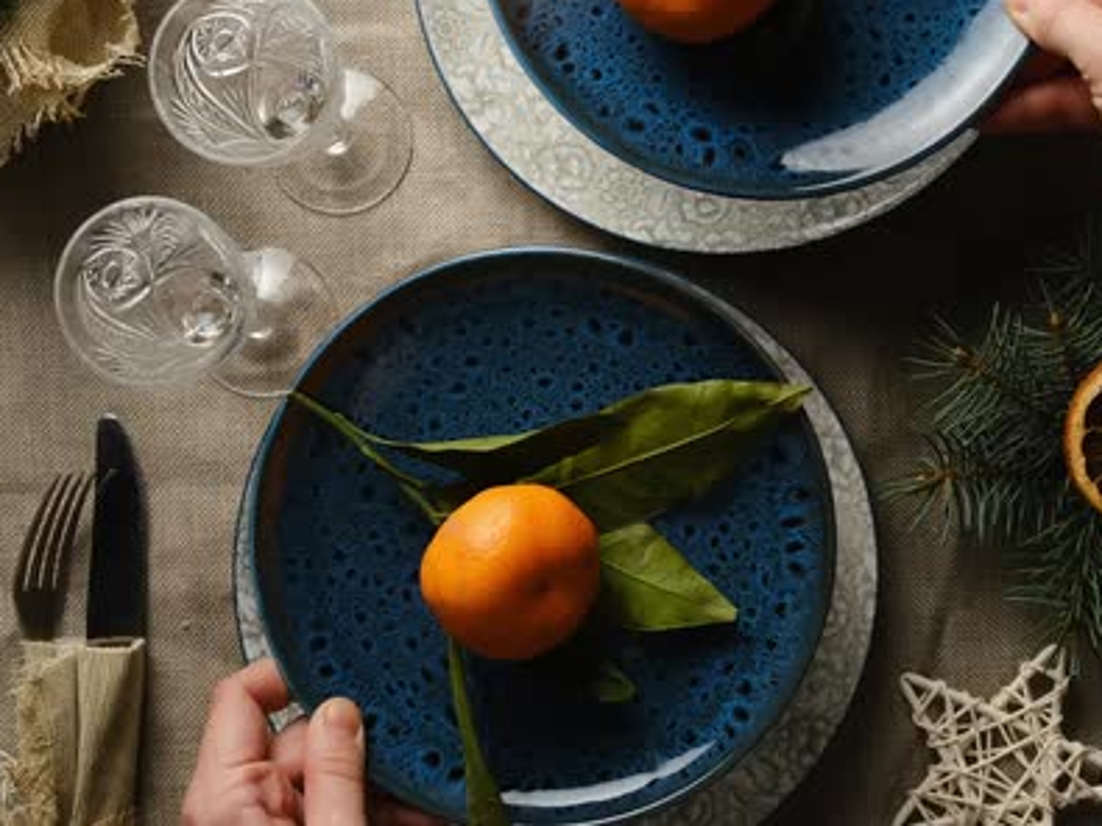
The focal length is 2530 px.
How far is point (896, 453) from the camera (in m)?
0.988
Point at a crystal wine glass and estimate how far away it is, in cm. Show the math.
Position in the image: (185, 302)
Edge pixels: (59, 272), (325, 333)
Span in the image = sqrt((325 - 59)**2 + (333 - 272)**2) = 273 px
Real span ~ 10.5 cm
Depth = focal length * real span / span in the image = 2530 * 10.5 / 273 = 97.3 cm
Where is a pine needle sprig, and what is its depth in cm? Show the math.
Position in the image: (1028, 433)
Edge pixels: (1055, 249), (1072, 640)
Span in the image = sqrt((1072 - 1055)**2 + (640 - 249)**2) = 391 px
Real span ~ 14.6 cm
Depth = focal length * real span / span in the image = 2530 * 14.6 / 391 = 94.5 cm
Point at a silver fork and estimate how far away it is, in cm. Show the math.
Position in the image: (48, 556)
Edge pixels: (29, 637), (68, 475)
Span in the image = sqrt((68 - 29)**2 + (637 - 475)**2) = 167 px
Real span ~ 6.6 cm
Depth = focal length * real span / span in the image = 2530 * 6.6 / 167 = 100.0 cm
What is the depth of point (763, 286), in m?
0.994
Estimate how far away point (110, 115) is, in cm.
101.9
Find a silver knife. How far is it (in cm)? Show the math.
Position in the image: (115, 539)
Edge pixels: (115, 417), (118, 634)
Span in the image = sqrt((118 - 115)**2 + (634 - 417)**2) = 217 px
Real span ~ 8.6 cm
Depth = focal length * real span / span in the image = 2530 * 8.6 / 217 = 100.3 cm
